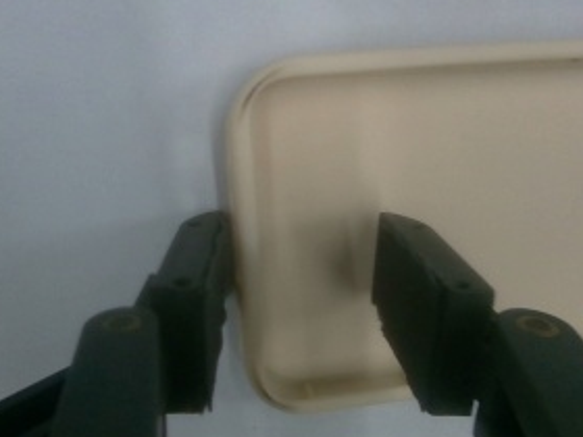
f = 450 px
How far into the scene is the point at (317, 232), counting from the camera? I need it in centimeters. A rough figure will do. Approximately 11 cm
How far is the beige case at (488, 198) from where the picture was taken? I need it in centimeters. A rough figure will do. Approximately 12 cm
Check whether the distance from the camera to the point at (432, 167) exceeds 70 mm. Yes
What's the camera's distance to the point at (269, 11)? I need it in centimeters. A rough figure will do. Approximately 10 cm
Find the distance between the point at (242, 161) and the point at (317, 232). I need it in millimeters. Approximately 25 mm
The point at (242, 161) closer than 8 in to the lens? Yes
